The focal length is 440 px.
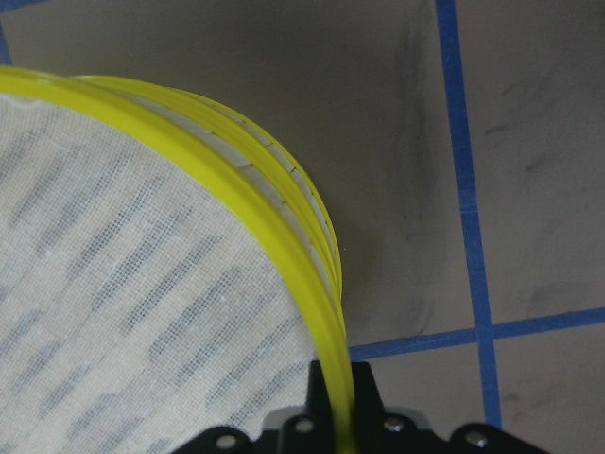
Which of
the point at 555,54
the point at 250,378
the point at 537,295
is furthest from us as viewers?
the point at 537,295

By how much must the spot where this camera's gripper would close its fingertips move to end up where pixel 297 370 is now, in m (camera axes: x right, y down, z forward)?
(-0.015, -0.007, 0.000)

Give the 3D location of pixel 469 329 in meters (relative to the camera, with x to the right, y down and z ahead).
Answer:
(0.097, 0.063, 0.263)

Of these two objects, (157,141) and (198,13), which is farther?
(198,13)

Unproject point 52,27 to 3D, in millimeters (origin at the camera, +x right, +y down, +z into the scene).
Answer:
(-138, -106, 234)

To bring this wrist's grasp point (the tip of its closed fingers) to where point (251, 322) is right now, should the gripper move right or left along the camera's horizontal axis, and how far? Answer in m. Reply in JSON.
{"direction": "left", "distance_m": 0.032}

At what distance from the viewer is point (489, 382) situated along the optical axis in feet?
0.886

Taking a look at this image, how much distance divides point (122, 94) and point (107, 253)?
0.071 metres

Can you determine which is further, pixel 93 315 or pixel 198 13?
pixel 198 13

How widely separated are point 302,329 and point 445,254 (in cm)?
12.7

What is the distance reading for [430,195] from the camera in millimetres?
245

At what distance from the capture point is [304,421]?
11.3cm

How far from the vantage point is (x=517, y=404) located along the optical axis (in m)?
0.273

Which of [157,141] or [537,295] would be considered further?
[537,295]

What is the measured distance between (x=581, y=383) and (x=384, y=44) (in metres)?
0.234

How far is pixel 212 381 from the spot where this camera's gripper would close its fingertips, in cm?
5.0

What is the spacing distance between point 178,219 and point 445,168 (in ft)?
0.500

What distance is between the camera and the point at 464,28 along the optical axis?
0.225 meters

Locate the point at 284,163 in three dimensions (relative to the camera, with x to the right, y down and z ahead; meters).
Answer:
(-0.012, -0.030, 0.214)

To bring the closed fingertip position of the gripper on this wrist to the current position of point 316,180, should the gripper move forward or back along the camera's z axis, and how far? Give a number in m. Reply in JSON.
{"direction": "forward", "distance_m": 0.087}

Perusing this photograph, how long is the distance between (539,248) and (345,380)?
176 millimetres

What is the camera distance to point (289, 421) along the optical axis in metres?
0.115

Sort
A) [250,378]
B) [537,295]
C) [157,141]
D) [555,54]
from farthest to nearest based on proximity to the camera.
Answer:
[537,295], [555,54], [250,378], [157,141]

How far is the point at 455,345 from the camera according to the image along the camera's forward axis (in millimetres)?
266

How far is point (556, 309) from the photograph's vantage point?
0.844ft

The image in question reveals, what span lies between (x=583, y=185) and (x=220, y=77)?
0.208 meters

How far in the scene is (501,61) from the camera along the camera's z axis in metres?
0.228
